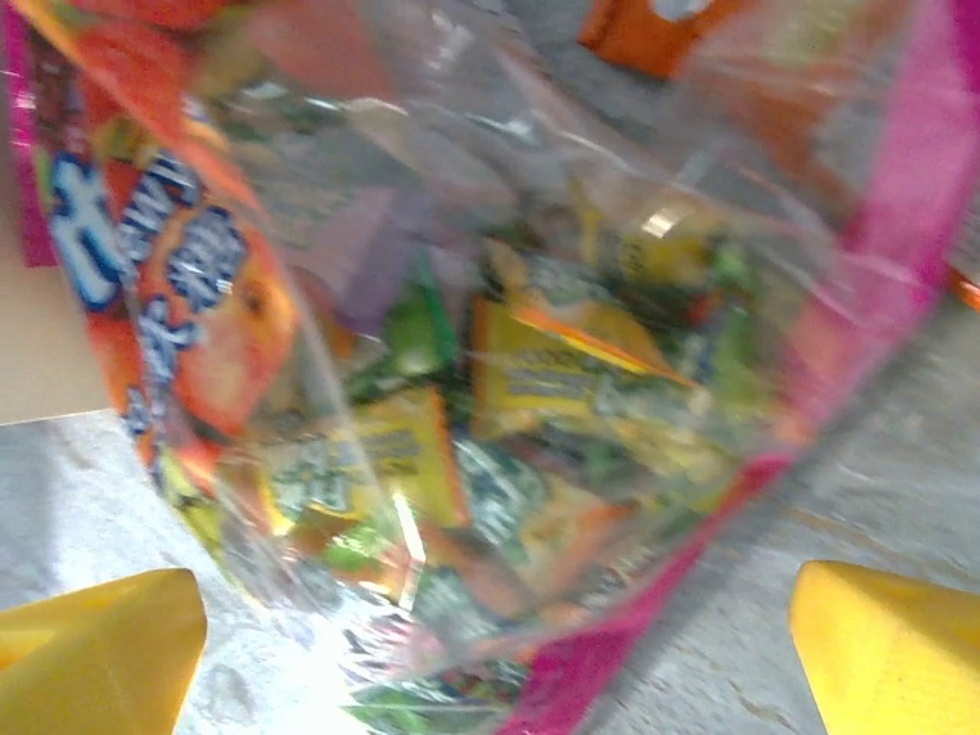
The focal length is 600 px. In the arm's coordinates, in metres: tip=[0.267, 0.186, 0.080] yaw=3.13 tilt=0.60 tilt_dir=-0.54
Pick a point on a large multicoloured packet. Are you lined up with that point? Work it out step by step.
Large multicoloured packet: at (450, 360)
Spot straight below the gripper: (532, 564)
Offset right in the image ≈ -0.011 m
Offset up in the image ≈ 0.036 m
Image right, in the arm's axes = (cos(yaw), sin(yaw)) = (cos(3.13), sin(3.13)) = (-1.000, 0.012)
Image up, in the arm's axes = (-sin(yaw), cos(yaw)) = (-0.012, -1.000)
Move = offset right × image right + offset up × image up = -0.011 × (-1.000, 0.012) + 0.036 × (-0.012, -1.000) = (0.011, -0.036) m
Goal = tip + move = (0.267, 0.186) + (0.011, -0.036) = (0.278, 0.150) m
Distance to move = √(0.011² + (-0.036)²) = 0.038 m
Lined up (within 0.02 m)? 0.038 ≥ 0.02, so no
